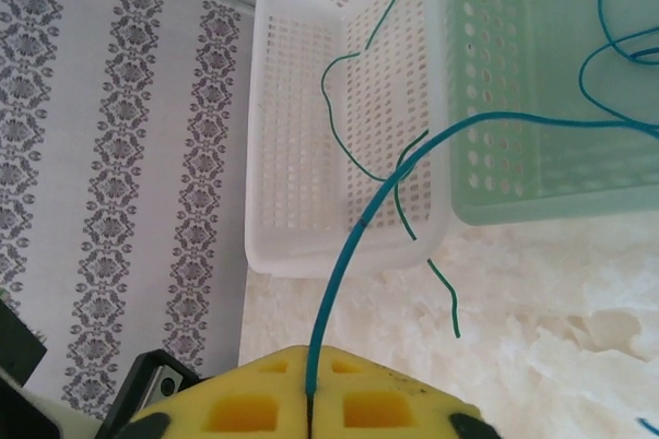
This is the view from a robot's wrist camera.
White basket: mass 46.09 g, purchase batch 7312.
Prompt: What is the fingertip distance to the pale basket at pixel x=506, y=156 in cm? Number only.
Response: 24

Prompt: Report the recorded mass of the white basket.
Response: 46.09 g

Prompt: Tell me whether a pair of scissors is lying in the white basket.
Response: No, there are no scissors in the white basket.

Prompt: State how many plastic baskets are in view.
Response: There are two plastic baskets in view.

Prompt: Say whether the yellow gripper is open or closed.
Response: It is closed.

